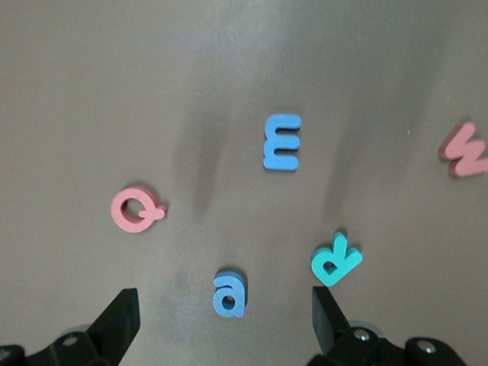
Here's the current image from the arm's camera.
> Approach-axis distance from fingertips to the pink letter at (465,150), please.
The approach depth from the fingertips to the pink letter at (465,150) is about 3.8 cm.
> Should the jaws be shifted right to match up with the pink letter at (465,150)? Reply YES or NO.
YES
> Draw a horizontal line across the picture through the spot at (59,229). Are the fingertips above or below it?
The fingertips appear below the spot at (59,229) in the picture.
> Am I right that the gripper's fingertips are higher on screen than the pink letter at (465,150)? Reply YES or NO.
NO.
